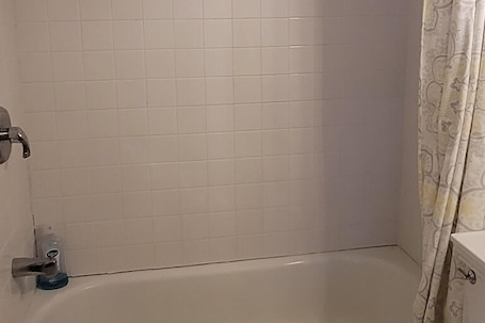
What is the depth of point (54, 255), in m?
2.213
